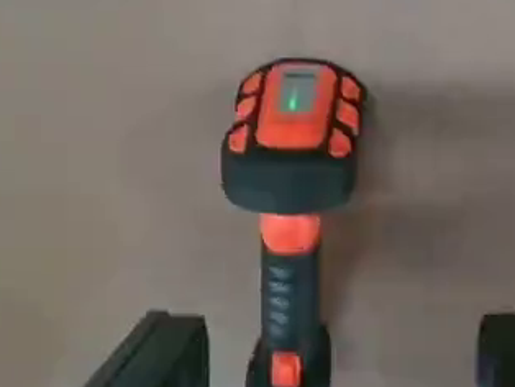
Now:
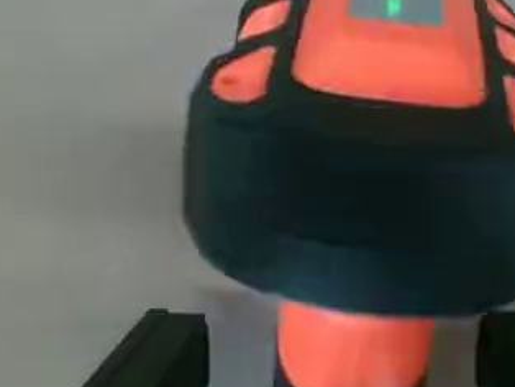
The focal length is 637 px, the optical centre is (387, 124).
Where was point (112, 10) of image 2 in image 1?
[174, 94]
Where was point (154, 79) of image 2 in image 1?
[198, 124]
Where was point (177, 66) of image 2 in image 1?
[208, 117]
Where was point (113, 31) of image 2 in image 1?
[176, 103]
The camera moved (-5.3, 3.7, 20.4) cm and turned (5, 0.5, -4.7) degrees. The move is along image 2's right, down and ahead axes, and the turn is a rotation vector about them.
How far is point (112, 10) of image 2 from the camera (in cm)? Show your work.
Same point in image 1: (174, 94)
Lens distortion: small
Corrected for the turn = (174, 94) rotated by (-5, -0.5, 4.7) degrees = (169, 132)
Shift in y = 132 - 10 = 122 px
Pixels from centre = 132 - 124 = 8 px
Depth = (focal length * move down - pixels from centre * move ahead) / shift = (637 * 3.7 - 8 * 20.4) / 122 = (2356.9 - 163.2) / 122 = 2193.7 / 122 = 18.0 cm
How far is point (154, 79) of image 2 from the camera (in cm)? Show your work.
Same point in image 1: (198, 124)
Lens distortion: small
Corrected for the turn = (198, 124) rotated by (-5, -0.5, 4.7) degrees = (190, 164)
Shift in y = 164 - 79 = 85 px
Pixels from centre = 164 - 124 = 40 px
Depth = (focal length * move down - pixels from centre * move ahead) / shift = (637 * 3.7 - 40 * 20.4) / 85 = (2356.9 - 816) / 85 = 1540.9 / 85 = 18.1 cm
